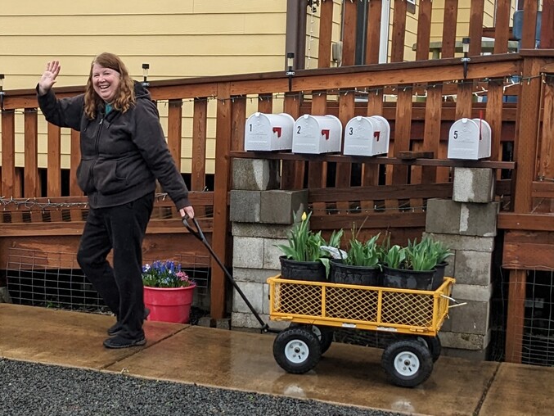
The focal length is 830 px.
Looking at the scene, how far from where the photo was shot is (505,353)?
5163mm

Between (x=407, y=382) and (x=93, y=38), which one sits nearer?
(x=407, y=382)

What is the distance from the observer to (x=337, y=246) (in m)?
4.77

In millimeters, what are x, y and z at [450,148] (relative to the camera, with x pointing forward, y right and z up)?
(4950, 1034, 354)

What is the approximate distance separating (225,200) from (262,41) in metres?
2.12

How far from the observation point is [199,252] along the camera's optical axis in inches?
239

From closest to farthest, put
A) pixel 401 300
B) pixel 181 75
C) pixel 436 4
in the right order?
pixel 401 300 → pixel 181 75 → pixel 436 4

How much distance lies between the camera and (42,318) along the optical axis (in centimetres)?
580

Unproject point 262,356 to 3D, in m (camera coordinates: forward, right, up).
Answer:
(4.98, -0.09, -0.89)

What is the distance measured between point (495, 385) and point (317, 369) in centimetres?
98

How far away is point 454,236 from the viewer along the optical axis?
16.7ft

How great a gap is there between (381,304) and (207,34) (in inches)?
156

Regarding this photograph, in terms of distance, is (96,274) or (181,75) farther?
(181,75)

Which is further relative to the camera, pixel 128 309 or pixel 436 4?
pixel 436 4

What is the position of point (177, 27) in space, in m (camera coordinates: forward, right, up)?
(7.67, -0.92, 1.67)

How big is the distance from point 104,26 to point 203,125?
8.45 feet

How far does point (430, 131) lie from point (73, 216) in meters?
2.88

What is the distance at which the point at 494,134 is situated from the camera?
5.12 meters

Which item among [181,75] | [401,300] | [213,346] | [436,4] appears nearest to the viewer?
[401,300]

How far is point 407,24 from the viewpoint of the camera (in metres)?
9.05

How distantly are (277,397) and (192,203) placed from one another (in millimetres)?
2042

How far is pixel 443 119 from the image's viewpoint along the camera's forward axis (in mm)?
6177

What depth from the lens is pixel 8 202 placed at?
6.53 meters
